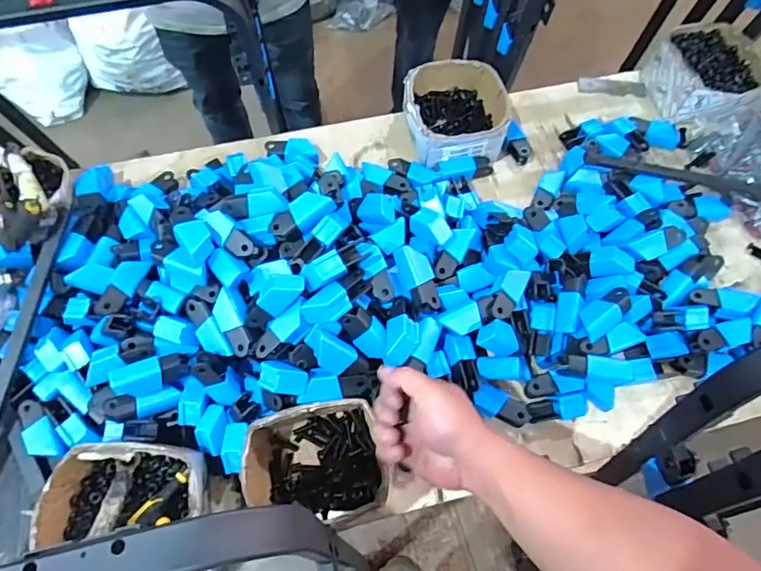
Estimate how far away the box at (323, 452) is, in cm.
57.5
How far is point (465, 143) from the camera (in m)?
0.800
